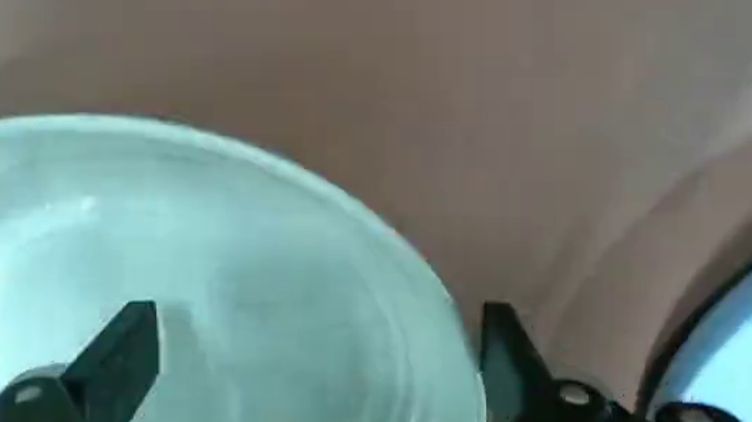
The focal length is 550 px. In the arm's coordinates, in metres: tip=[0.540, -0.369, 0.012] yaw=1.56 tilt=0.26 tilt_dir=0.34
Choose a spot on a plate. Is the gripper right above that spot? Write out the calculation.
Plate: at (313, 340)
Going straight down, the gripper lands at: (322, 309)
Error right in the image ≈ -0.003 m
Error up in the image ≈ -0.011 m
Image right, in the arm's axes = (cos(yaw), sin(yaw)) = (cos(1.56), sin(1.56)) = (0.011, 1.000)
Image up, in the arm's axes = (-sin(yaw), cos(yaw)) = (-1.000, 0.011)
Move = error right · image right + error up · image up = -0.003 · (0.011, 1.000) + (-0.011) · (-1.000, 0.011) = (0.011, -0.003) m
New position = tip + move = (0.540, -0.369) + (0.011, -0.003) = (0.551, -0.372) m
Distance to move = √(0.011² + (-0.003)²) = 0.011 m
Lined up (within 0.02 m)? 0.011 < 0.02, so yes
